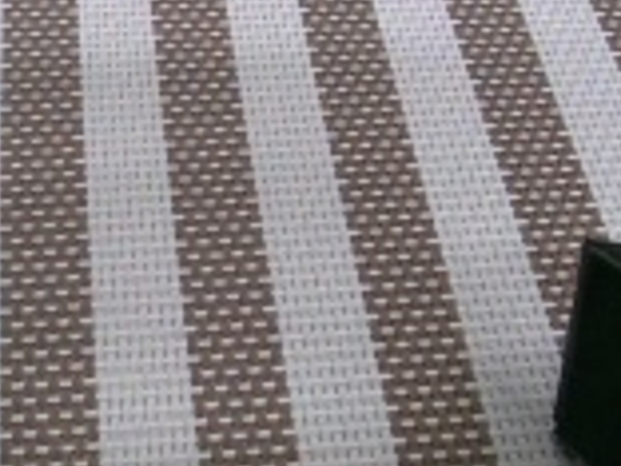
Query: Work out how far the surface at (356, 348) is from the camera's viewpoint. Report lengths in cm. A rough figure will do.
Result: Its depth is about 11 cm.
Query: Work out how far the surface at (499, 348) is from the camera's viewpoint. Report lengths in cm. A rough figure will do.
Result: Its depth is about 11 cm.
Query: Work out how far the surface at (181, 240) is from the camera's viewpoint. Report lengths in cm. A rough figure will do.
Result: Its depth is about 11 cm.
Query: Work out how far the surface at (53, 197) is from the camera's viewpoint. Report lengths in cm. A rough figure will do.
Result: Its depth is about 11 cm.
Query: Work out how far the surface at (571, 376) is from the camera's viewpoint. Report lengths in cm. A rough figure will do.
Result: Its depth is about 10 cm.
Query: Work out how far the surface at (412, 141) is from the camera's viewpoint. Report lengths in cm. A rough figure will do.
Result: Its depth is about 12 cm.
